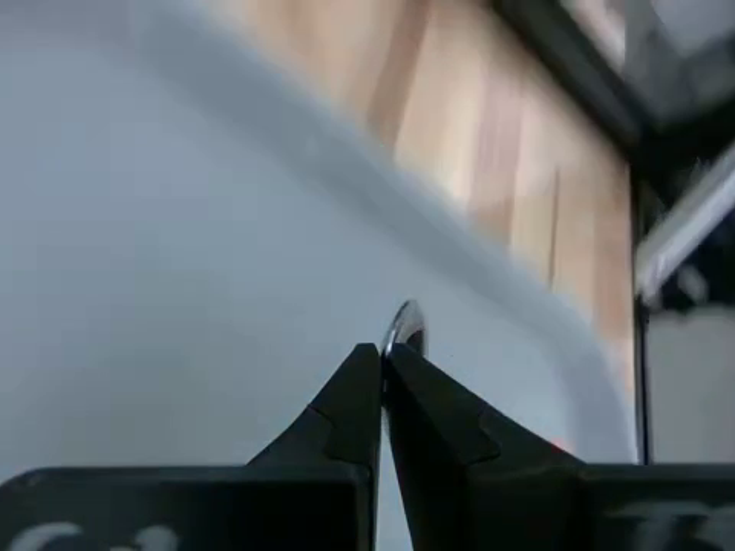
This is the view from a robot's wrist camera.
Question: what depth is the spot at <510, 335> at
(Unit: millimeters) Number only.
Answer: 264

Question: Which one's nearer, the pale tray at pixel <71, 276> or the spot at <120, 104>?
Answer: pale tray at pixel <71, 276>

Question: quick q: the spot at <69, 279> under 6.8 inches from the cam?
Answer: yes

